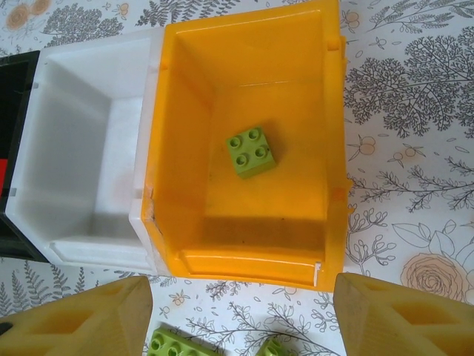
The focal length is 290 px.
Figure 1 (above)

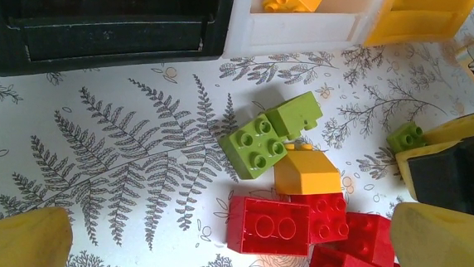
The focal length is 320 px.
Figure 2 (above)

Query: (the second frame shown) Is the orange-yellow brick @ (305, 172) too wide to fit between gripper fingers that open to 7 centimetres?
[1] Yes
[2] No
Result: [2] No
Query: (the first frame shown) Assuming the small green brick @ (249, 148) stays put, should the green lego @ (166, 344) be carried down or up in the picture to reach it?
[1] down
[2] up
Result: [2] up
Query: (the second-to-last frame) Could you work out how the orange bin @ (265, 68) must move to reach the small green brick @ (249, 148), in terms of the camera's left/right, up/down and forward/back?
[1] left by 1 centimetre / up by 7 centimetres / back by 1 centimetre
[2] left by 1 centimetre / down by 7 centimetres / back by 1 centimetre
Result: [2] left by 1 centimetre / down by 7 centimetres / back by 1 centimetre
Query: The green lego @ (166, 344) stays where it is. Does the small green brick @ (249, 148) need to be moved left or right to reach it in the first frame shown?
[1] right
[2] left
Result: [2] left
